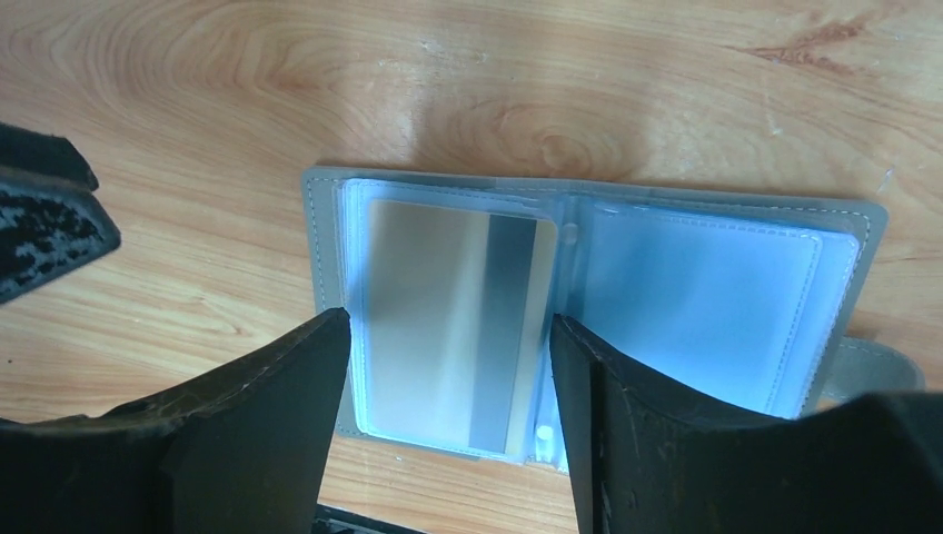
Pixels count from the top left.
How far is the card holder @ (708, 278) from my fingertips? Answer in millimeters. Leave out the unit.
75
